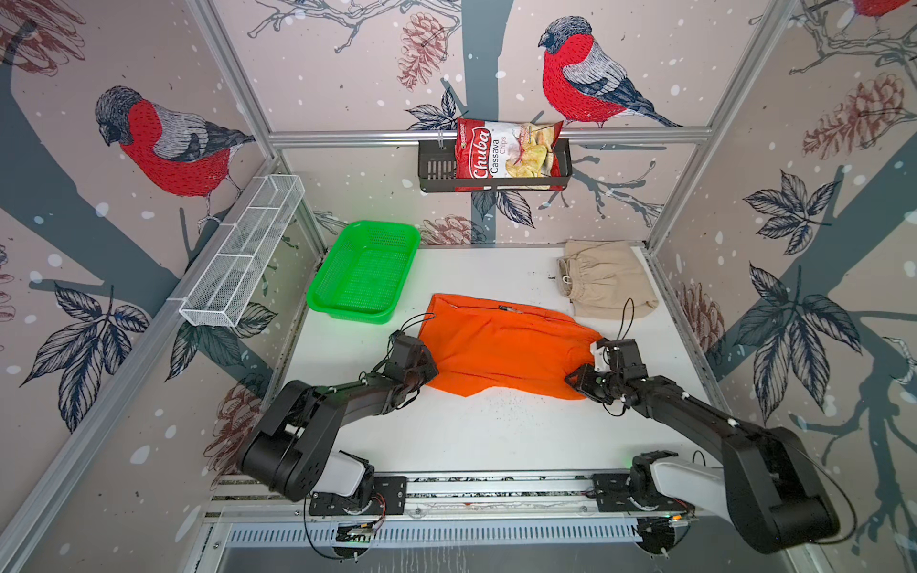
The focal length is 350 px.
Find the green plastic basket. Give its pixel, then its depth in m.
(364, 277), 1.150 m
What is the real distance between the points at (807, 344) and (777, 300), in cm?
10.7
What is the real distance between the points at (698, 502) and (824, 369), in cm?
38.6
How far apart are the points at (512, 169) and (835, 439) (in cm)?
85.4
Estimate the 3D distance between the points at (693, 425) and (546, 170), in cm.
63.4
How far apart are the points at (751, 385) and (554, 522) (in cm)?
57.6
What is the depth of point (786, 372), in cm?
74.5
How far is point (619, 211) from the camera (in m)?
1.172
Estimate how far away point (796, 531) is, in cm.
40.4
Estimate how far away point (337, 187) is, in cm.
109.4
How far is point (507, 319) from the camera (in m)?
1.036
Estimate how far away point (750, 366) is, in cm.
84.3
